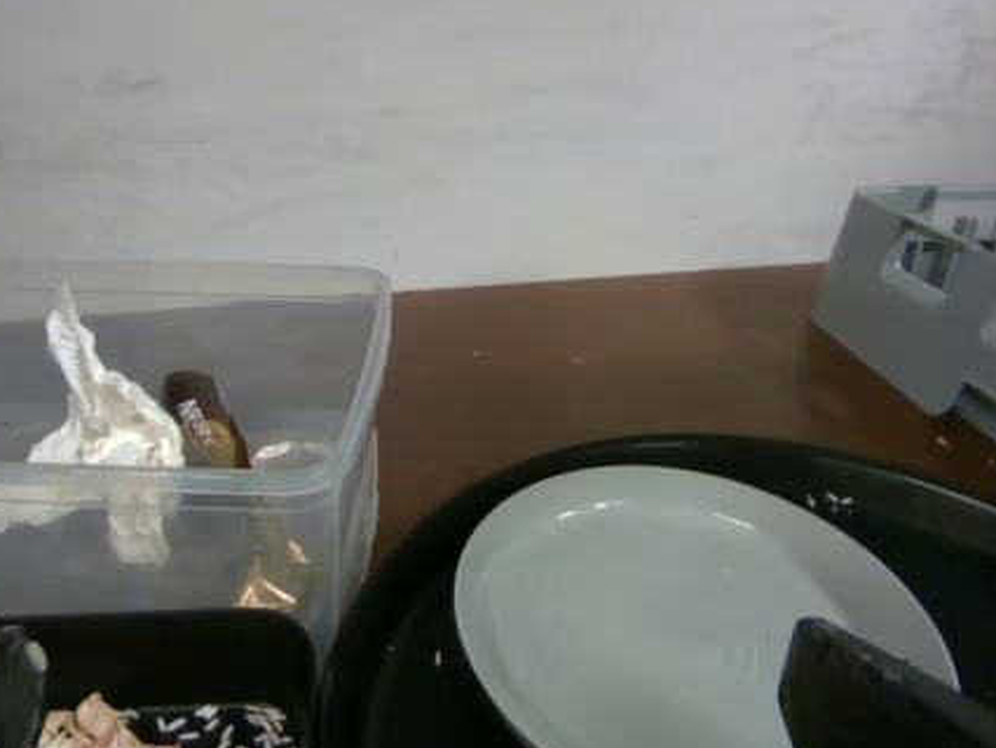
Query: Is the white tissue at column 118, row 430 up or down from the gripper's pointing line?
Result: The gripper should go down.
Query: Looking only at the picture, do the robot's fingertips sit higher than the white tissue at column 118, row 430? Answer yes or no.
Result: No.
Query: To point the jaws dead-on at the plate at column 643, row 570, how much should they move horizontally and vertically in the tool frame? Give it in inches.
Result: It's 4.0 in to the right and 5.9 in down.
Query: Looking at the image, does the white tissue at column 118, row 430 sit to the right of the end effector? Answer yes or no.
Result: no
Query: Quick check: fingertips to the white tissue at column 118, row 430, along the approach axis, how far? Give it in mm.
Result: Roughly 238 mm.
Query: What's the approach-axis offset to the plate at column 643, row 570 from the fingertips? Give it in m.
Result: Still 0.204 m.
